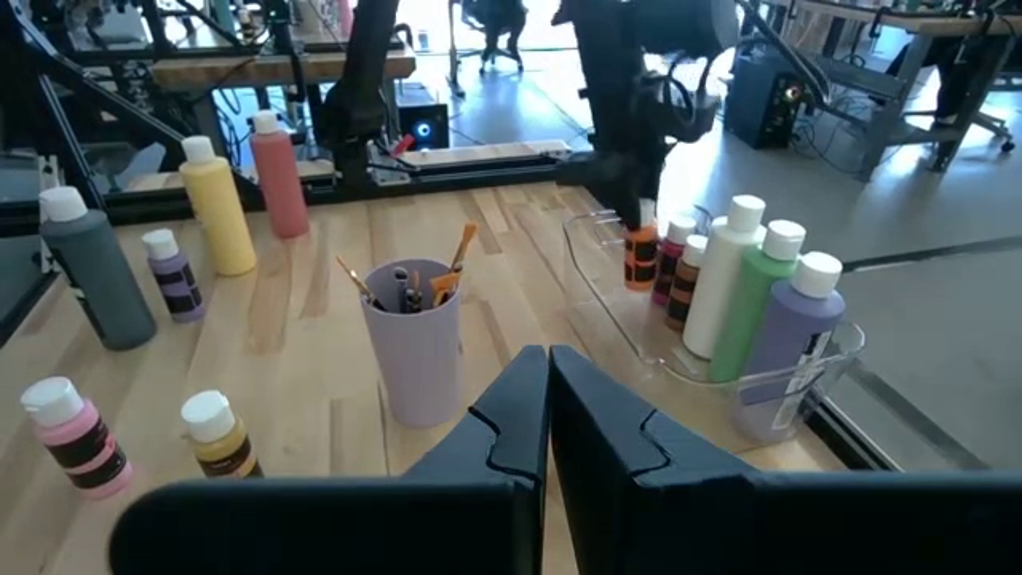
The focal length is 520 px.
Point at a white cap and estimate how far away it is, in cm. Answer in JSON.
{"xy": [51, 400], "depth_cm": 33.7}
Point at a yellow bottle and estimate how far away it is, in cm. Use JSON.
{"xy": [208, 176], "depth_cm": 55.7}
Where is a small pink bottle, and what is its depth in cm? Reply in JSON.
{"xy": [72, 432], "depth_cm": 35.2}
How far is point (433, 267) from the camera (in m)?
0.398
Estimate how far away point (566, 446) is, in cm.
8.9
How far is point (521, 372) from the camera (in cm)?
8.9
